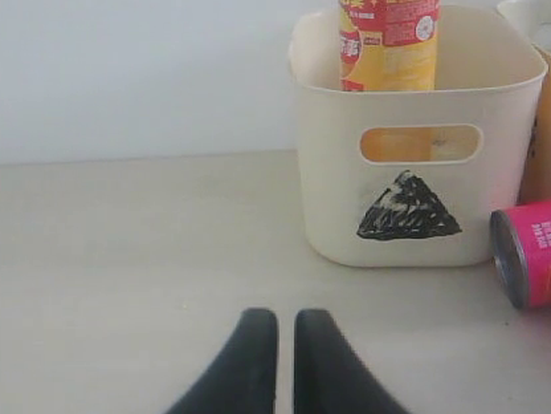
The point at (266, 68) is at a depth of 65.2 cm.
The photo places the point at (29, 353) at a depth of 43.1 cm.
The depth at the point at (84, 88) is 65.9 cm.
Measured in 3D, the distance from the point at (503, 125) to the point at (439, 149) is 4.4 cm.
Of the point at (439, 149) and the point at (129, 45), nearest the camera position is the point at (439, 149).
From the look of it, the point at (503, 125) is 41.9 cm from the camera.
